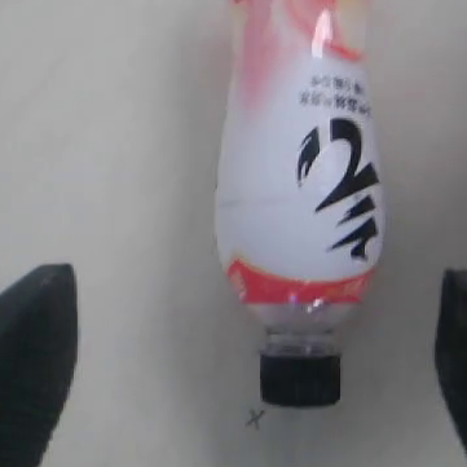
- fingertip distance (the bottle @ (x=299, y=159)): 4 inches
